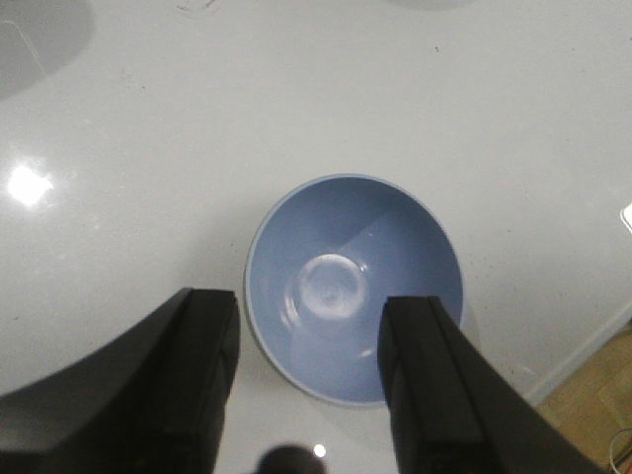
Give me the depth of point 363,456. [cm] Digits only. 31.8
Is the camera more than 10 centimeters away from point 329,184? yes
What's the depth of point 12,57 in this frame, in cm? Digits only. 36.2
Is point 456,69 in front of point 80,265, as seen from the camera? no
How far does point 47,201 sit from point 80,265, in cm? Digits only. 5.1
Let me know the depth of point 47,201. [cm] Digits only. 33.5
